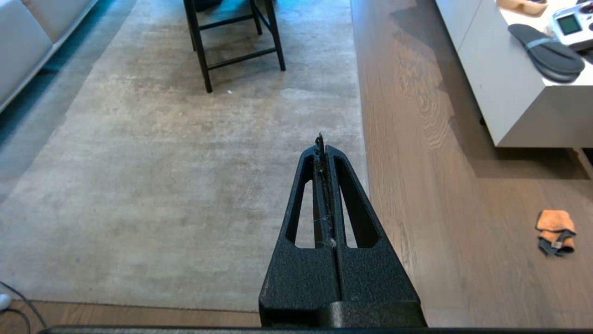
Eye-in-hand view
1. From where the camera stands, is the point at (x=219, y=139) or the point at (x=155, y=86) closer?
point at (x=219, y=139)
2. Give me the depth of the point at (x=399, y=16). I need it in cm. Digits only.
182.9
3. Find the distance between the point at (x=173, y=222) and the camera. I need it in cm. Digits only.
112.3
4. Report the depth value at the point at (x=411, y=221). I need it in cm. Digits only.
109.0
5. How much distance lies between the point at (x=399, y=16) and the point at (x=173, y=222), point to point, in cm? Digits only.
173.6
